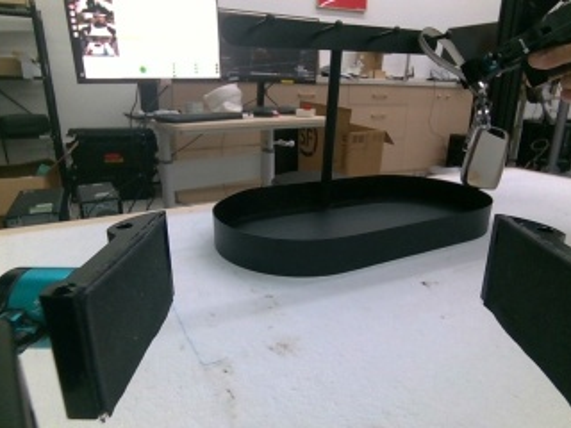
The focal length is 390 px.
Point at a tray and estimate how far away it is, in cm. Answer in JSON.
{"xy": [348, 238], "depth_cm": 29.9}
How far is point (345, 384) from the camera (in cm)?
19.2
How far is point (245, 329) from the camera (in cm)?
23.6
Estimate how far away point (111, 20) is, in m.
1.50
